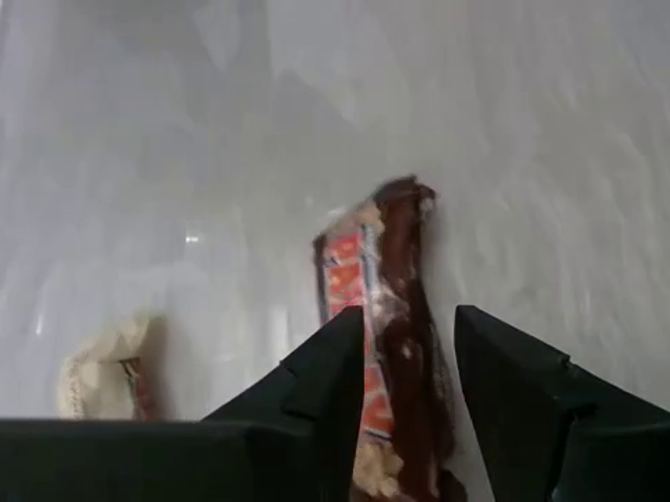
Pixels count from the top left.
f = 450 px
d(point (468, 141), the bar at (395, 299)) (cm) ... 8.1
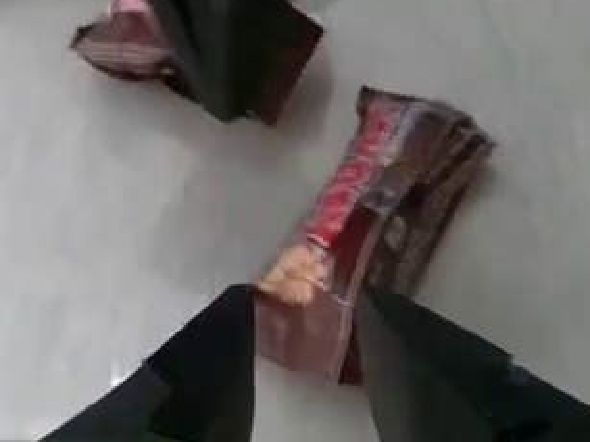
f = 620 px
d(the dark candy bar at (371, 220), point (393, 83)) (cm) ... 8.4
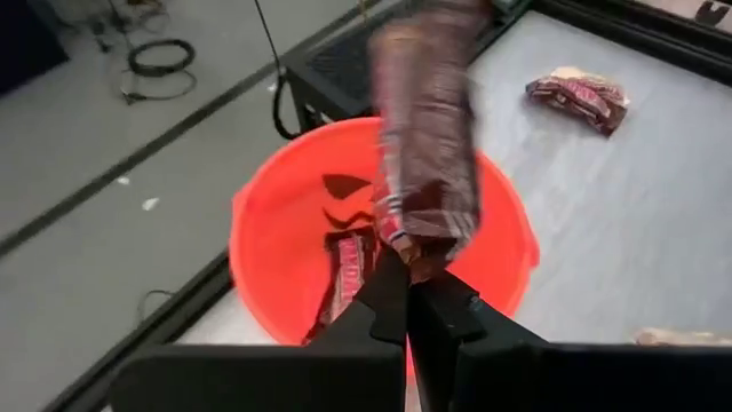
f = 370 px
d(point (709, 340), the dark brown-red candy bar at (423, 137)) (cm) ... 31.7
